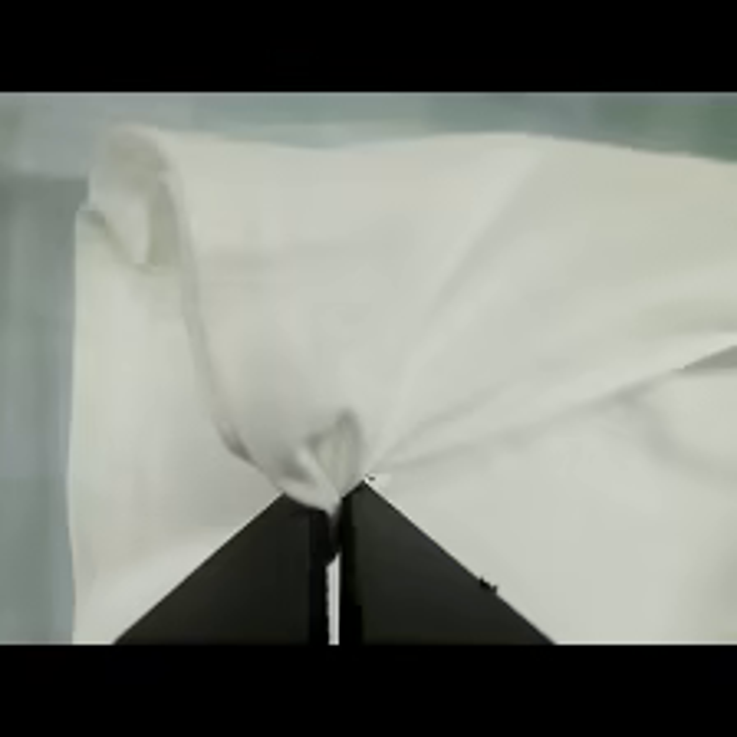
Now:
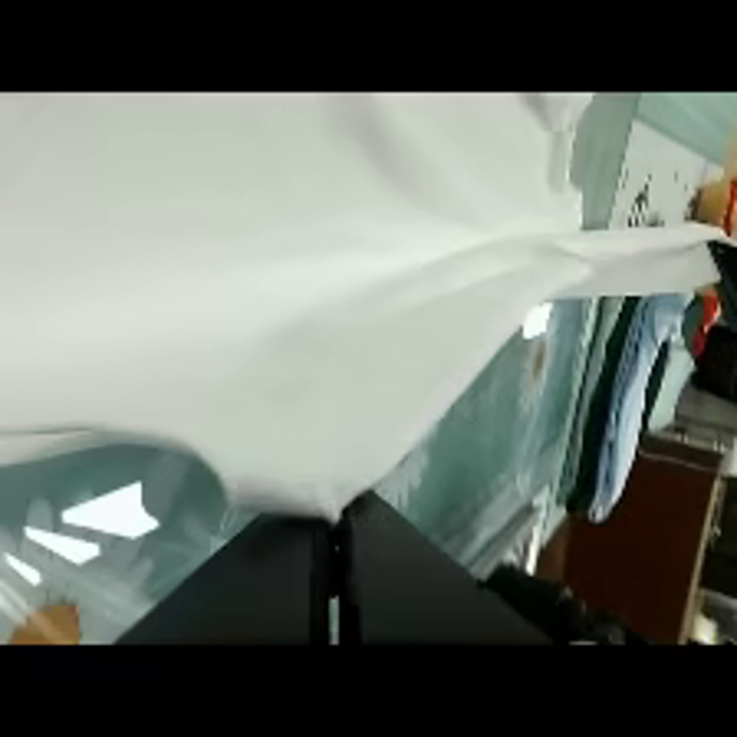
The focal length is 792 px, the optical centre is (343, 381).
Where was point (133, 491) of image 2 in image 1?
out of view
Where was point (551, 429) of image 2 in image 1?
out of view
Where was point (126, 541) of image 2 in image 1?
out of view
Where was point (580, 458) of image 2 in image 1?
out of view
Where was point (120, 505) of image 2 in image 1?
out of view
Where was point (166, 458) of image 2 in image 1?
out of view
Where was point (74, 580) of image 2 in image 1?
out of view
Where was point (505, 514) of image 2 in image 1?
out of view
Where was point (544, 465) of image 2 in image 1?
out of view
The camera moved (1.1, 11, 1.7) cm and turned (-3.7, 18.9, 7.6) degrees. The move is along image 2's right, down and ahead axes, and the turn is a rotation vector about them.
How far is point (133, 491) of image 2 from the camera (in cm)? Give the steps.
Match in image 1: out of view, so can't triangulate
Depth by eye ≈ 32.4 cm
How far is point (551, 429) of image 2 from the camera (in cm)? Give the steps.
Match in image 1: out of view, so can't triangulate
Depth by eye ≈ 92.3 cm
